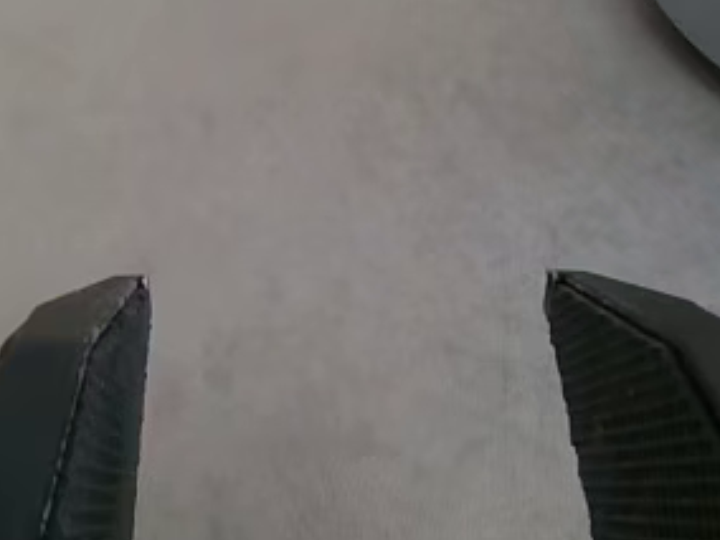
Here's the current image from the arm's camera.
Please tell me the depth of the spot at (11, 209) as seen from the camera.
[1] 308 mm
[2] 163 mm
2

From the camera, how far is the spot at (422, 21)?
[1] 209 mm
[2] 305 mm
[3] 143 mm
1

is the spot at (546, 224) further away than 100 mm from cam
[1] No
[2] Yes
2

